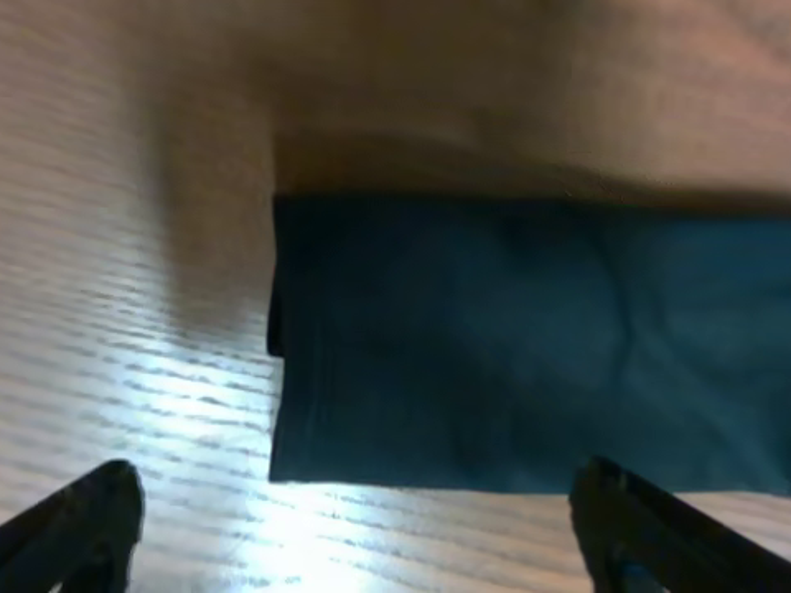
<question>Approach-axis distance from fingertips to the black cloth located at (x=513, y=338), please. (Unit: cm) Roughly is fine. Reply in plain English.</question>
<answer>Counting only the direction the gripper points, the black cloth located at (x=513, y=338) is ahead of the jaw tips by 6 centimetres.</answer>
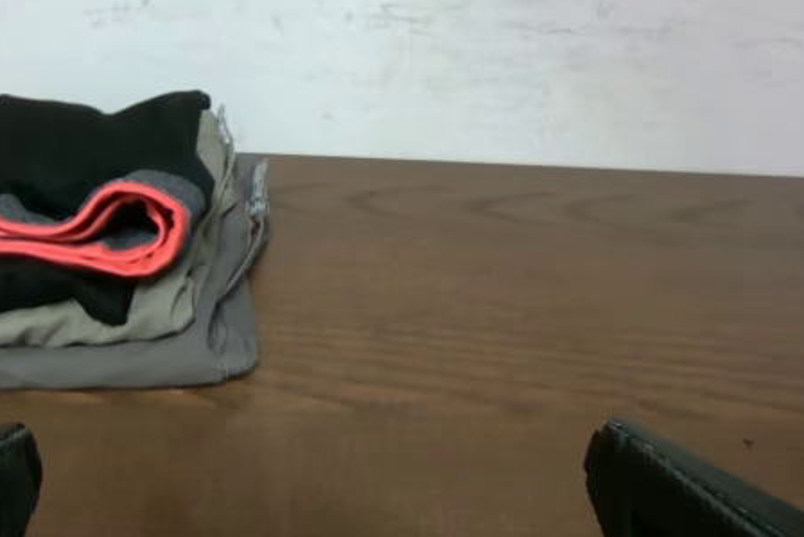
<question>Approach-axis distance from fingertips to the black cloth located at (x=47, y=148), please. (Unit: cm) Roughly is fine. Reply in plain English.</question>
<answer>Counting only the direction the gripper points, the black cloth located at (x=47, y=148) is ahead of the jaw tips by 31 centimetres.</answer>
